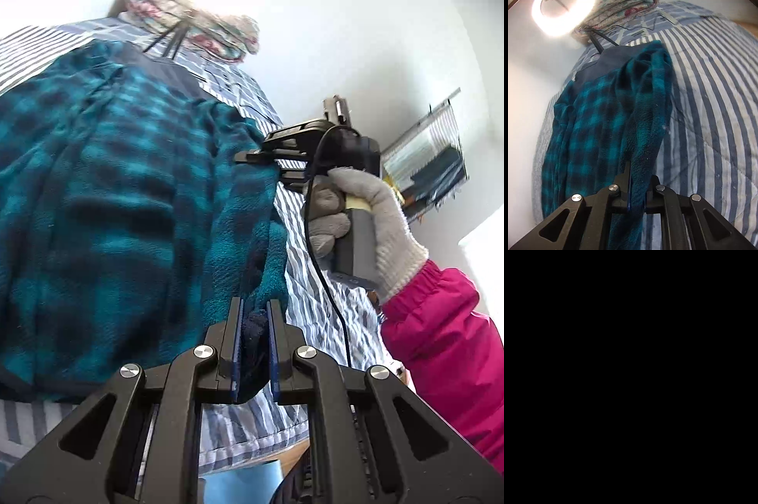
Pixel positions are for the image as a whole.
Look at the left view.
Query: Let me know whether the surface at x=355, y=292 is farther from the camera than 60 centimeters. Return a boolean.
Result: False
